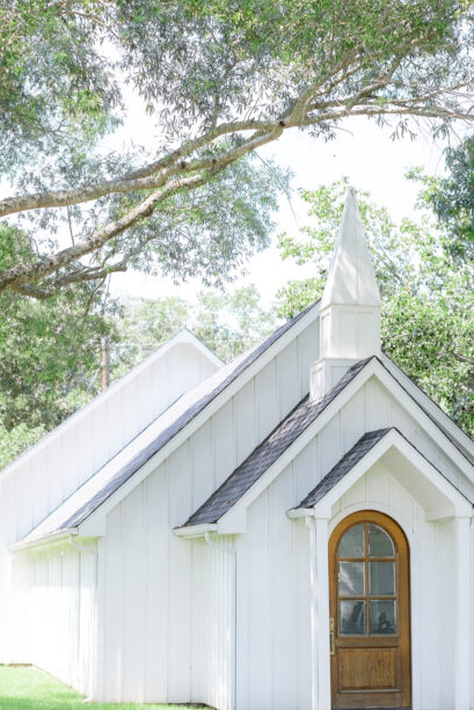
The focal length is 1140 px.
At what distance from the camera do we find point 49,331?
56.3 feet

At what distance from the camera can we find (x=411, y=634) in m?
15.0

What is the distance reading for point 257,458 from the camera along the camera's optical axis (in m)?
16.0

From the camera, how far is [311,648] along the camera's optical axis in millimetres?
14646

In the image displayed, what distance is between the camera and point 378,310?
17.0 metres

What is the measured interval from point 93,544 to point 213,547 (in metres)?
2.07

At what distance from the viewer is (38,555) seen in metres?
22.6

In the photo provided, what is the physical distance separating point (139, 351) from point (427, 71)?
142ft

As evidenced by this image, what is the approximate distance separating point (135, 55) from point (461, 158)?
13.4ft

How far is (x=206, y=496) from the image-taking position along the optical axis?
1636 centimetres

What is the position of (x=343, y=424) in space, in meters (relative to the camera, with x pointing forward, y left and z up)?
(15.58, -1.45, -0.95)

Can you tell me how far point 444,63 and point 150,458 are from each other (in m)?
6.69

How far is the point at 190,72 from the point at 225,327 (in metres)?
51.6

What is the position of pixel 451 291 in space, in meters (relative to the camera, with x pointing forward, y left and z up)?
(21.92, -4.12, 1.23)

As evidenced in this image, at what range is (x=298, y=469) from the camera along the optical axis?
49.9 ft

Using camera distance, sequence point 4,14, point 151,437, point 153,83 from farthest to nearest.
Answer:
point 151,437 > point 153,83 > point 4,14

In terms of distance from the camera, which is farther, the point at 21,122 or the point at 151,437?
the point at 151,437

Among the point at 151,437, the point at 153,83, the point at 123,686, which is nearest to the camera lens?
the point at 153,83

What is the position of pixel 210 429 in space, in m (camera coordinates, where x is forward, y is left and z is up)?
(16.59, 0.38, -1.07)

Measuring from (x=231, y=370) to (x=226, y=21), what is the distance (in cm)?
827

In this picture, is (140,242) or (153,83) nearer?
(153,83)

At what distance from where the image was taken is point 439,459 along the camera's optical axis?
611 inches

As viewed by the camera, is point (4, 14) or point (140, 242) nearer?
point (4, 14)
